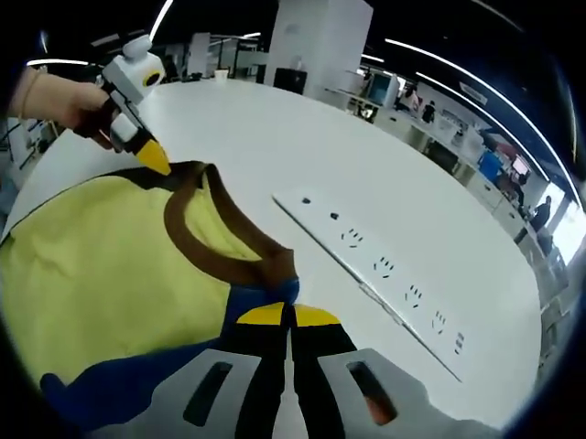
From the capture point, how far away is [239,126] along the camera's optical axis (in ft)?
1.145

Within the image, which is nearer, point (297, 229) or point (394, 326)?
point (394, 326)

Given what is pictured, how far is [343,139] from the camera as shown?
0.398 metres

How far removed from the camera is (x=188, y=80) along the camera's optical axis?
0.987 metres

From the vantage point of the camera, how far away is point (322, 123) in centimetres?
46.0

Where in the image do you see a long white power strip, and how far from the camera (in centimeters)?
(380, 270), 15.9 centimeters

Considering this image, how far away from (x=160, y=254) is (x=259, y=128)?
0.315 meters

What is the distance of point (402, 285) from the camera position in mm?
149

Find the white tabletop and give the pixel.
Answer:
[302, 146]

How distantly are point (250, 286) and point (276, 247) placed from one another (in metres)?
0.036

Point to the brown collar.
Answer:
(215, 242)

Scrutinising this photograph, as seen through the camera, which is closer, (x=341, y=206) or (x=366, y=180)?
(x=341, y=206)

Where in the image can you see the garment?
(110, 274)

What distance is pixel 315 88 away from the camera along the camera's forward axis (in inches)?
83.80

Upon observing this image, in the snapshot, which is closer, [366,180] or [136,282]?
[136,282]

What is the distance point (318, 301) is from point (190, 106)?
59.9cm

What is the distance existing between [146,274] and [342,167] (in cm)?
28.6

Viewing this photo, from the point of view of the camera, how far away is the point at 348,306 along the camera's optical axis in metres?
0.130

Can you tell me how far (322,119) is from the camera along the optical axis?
1.632ft

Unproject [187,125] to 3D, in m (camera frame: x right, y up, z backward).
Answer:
(-0.213, 0.198, -0.331)

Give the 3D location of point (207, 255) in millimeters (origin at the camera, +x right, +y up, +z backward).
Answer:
(-62, -27, -137)
